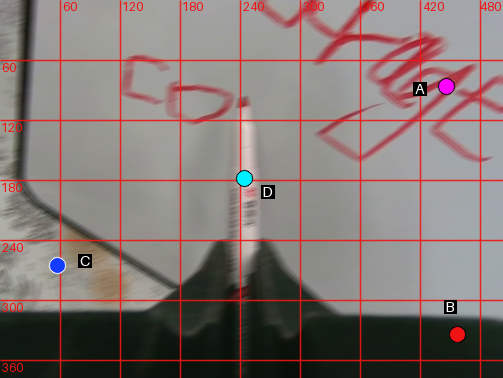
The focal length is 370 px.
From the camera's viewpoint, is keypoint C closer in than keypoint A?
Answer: No
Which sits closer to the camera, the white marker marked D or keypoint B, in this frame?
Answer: Keypoint B
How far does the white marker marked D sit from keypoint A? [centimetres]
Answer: Approx. 9.1 centimetres
